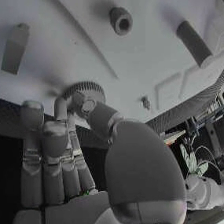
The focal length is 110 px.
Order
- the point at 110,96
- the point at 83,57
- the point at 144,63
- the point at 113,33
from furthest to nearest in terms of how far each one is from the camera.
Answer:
1. the point at 110,96
2. the point at 144,63
3. the point at 83,57
4. the point at 113,33

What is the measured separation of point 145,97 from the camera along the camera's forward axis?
0.20 metres

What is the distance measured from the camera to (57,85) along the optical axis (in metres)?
0.11

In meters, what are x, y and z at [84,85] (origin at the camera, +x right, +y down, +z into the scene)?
(-0.032, -0.026, 0.124)

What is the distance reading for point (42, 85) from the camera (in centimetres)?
10.3

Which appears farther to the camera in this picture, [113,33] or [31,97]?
[31,97]

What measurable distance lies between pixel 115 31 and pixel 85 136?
0.810ft

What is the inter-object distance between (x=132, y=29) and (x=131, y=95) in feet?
0.36

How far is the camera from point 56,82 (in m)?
0.11

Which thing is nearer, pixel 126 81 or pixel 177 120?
pixel 126 81

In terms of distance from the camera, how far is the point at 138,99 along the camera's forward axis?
0.20 meters

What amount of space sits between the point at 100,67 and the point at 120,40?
3.8 centimetres

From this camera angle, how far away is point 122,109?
0.21m

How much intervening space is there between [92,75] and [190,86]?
240 millimetres

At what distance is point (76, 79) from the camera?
0.12 m

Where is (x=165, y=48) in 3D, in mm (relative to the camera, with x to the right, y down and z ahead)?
(61, -58, 107)

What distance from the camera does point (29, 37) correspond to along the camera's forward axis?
6.0 cm
